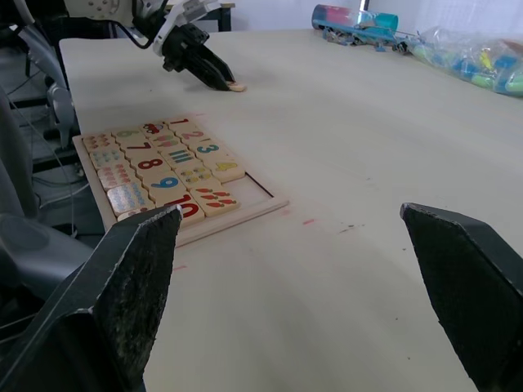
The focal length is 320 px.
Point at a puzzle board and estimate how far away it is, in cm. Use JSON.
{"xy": [151, 165], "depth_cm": 28.9}
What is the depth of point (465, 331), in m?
0.072
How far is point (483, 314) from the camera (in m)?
0.066
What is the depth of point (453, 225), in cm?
7.6
